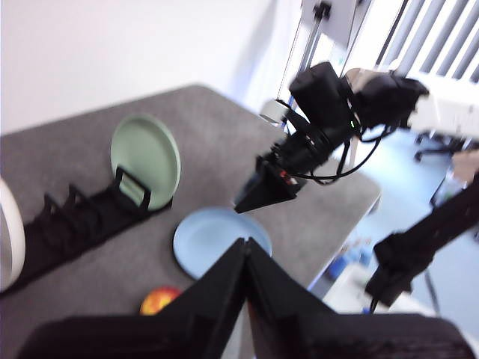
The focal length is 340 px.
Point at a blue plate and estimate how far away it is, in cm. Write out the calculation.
Location: (213, 242)
Endpoints: (172, 252), (259, 224)
Span in pixels = √((259 − 172)² + (252 − 224)²) = 91 px
True span ≈ 19.7 cm
Depth = focal length × true span ÷ span in pixels = 340 × 19.7 ÷ 91 = 73.6 cm
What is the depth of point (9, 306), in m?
0.53
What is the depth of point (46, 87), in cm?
83.3
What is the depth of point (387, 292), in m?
0.64
